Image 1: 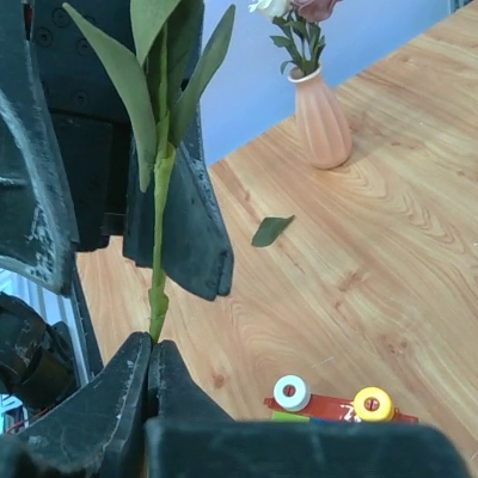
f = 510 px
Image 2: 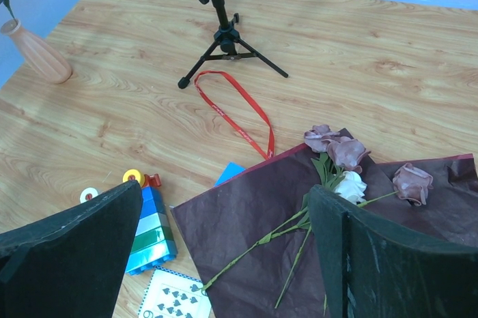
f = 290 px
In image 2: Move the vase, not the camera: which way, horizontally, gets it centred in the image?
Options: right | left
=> right
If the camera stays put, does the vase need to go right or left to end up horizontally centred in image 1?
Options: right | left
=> left
